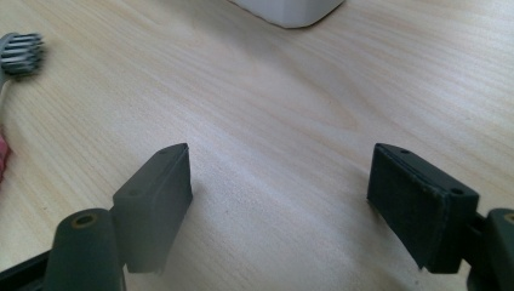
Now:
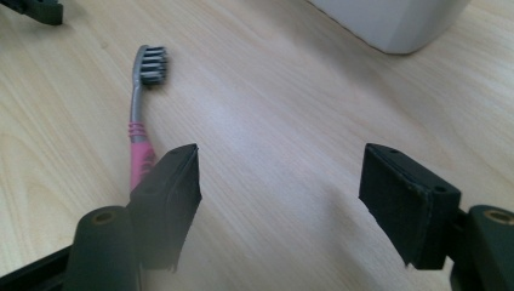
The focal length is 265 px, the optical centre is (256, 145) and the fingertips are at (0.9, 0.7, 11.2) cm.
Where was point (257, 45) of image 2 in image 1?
[152, 30]
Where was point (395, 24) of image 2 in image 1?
out of view
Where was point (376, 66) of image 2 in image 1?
[276, 40]
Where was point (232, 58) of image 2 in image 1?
[122, 44]
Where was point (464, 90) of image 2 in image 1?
[368, 58]
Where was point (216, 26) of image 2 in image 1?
[108, 15]
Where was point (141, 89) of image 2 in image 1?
[4, 79]
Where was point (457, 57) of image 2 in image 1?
[355, 28]
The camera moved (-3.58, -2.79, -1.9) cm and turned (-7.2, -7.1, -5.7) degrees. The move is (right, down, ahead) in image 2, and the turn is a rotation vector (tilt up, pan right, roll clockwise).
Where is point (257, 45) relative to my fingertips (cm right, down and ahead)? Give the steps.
In image 1: (152, 30)
Lens distortion: small
Without the rotation = (152, 30) rotated by (7.2, 7.1, 5.7) degrees = (196, -15)
Shift in x = 196 - 257 = -61 px
Pixels from centre = 196 - 256 = -60 px
Depth = (focal length * move right - pixels from centre * move ahead) / shift = (265 * (-3.58) - (-60) * (-1.9)) / (-61) = (-948.7 - 114) / (-61) = -1062.7 / (-61) = 17.4 cm
Right of the camera = (x - centre x) * depth / focal length = (257 - 256) * 17.4 / 265 = 0.1 cm
Down from the camera = (y - centre y) * depth / focal length = (45 - 145) * 17.4 / 265 = -6.6 cm
Offset = (right, down, depth) - fingertips = (0.1, -6.6, 17.4) - (0.9, 0.7, 11.2) = (-0.8, -7.3, 6.2) cm
If I closed now, would that point be between the fingertips? no
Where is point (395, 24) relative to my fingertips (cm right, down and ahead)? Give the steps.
In image 1: out of view, so can't triangulate
Depth by eye: about 13.7 cm
Right of the camera = (x - centre x) * depth / focal length = (395 - 256) * 13.7 / 265 = 7.2 cm
Down from the camera = (y - centre y) * depth / focal length = (24 - 145) * 13.7 / 265 = -6.3 cm
Offset = (right, down, depth) - fingertips = (7.2, -6.3, 13.7) - (0.9, 0.7, 11.2) = (6.3, -7.0, 2.5) cm
If I closed now, would that point be between the fingertips? no
